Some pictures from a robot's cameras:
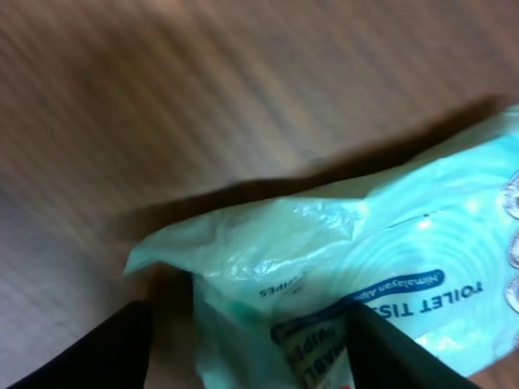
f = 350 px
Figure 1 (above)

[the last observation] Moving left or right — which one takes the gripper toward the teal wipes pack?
right
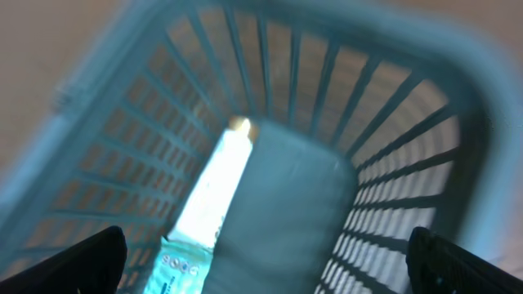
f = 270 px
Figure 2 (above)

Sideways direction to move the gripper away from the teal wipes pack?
right
